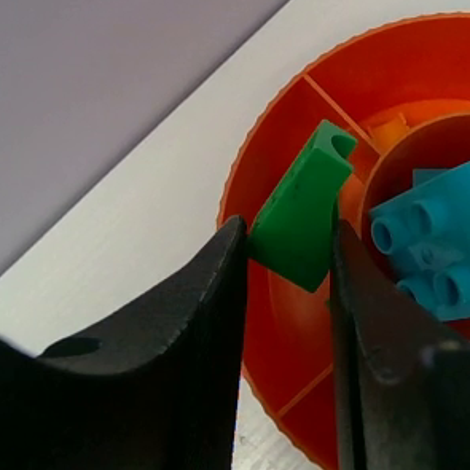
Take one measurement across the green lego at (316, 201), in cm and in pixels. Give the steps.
Physical size ≈ 3.5 cm
Edge pixels: (276, 271), (353, 137)
Size in pixels = √((353 - 276)² + (271 - 137)²) = 155 px
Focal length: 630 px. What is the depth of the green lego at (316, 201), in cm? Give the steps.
Distance from the camera = focal length × physical size / size in pixels = 630 × 3.5 / 155 = 14.2 cm
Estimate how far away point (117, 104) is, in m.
0.270
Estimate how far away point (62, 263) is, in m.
0.282
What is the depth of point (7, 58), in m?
0.206
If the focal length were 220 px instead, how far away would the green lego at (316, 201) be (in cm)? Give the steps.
Distance from the camera = focal length × physical size / size in pixels = 220 × 3.5 / 155 = 5.0 cm
